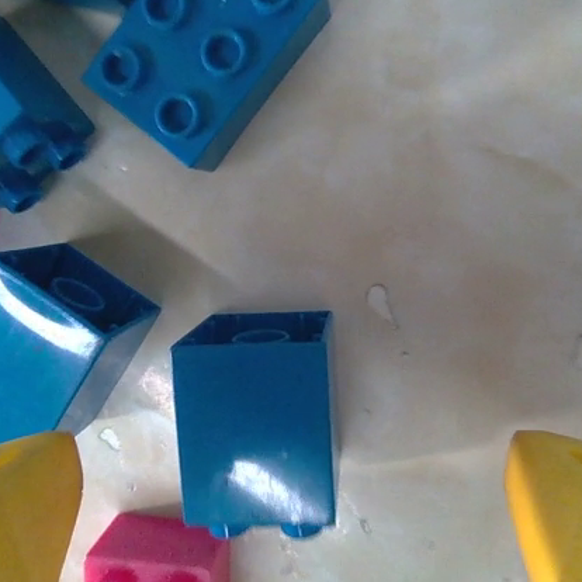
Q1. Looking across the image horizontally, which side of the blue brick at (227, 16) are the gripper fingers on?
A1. Right

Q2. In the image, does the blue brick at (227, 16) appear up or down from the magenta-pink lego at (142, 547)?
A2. Up

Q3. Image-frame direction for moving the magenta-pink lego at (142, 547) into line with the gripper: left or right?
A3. Right

